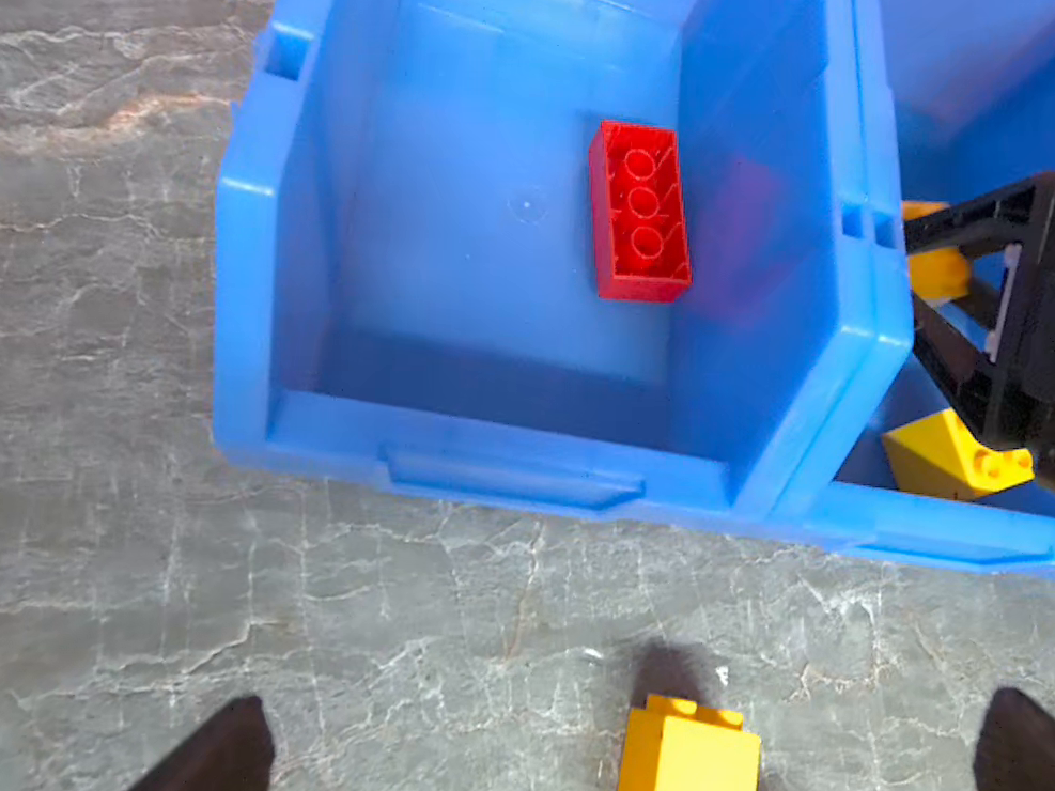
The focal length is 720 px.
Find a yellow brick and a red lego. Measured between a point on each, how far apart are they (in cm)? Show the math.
Yellow brick: pixel (692, 758), depth ≈ 21.2 cm
Red lego: pixel (635, 165), depth ≈ 29.1 cm
Difference across the image ≈ 18.0 cm
Depth difference = 29.1 - 21.2 = 7.9 cm
Distance = √(difference across the image² + depth difference²) = √(18.0² + 7.9²) = 19.7 cm
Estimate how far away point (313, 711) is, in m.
0.211
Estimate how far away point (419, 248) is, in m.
0.266
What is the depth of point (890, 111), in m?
0.213
